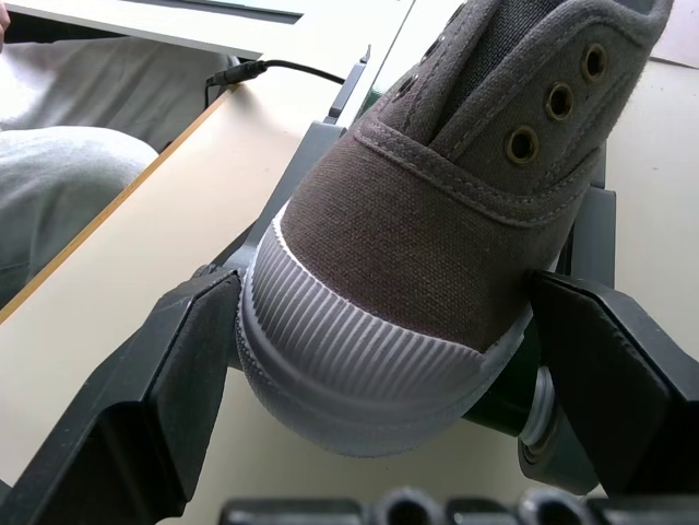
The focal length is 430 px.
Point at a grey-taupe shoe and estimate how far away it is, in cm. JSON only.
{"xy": [384, 311], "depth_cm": 8.5}
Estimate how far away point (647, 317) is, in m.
0.072
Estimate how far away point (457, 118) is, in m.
0.080
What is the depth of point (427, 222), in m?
0.084
